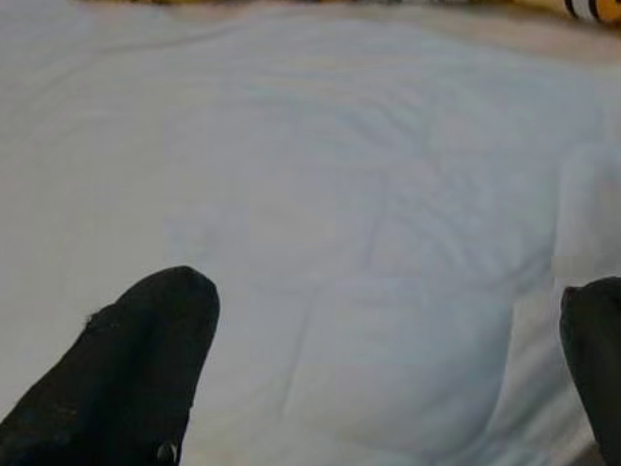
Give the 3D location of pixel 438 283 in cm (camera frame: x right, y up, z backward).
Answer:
(8.0, -3.2, -33.6)

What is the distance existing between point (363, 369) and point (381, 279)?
6.1 cm

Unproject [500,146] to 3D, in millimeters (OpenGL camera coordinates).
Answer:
(138, 63, -394)

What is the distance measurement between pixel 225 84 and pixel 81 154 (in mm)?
156

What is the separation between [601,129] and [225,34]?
0.434 metres

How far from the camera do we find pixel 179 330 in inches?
3.30

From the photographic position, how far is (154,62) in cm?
64.9

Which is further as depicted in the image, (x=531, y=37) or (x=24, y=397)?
(x=531, y=37)

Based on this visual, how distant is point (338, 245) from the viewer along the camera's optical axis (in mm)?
370

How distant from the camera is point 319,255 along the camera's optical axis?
0.369 meters

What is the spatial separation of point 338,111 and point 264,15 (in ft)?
0.796

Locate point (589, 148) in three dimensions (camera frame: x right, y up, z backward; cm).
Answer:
(19.3, 5.8, -37.2)

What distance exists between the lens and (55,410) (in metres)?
0.062

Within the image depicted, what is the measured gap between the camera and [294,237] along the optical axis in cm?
38.6

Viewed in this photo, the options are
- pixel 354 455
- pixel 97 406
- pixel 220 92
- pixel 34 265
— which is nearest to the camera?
pixel 97 406

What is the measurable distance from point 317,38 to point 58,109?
0.300 m

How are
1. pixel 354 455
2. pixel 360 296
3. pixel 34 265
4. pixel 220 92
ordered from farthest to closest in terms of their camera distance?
1. pixel 220 92
2. pixel 34 265
3. pixel 360 296
4. pixel 354 455

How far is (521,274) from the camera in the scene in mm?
334

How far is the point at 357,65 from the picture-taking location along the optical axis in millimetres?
519

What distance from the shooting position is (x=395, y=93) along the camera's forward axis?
0.470m

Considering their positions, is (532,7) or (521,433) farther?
(532,7)

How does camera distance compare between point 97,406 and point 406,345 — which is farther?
point 406,345

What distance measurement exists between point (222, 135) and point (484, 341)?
0.298m
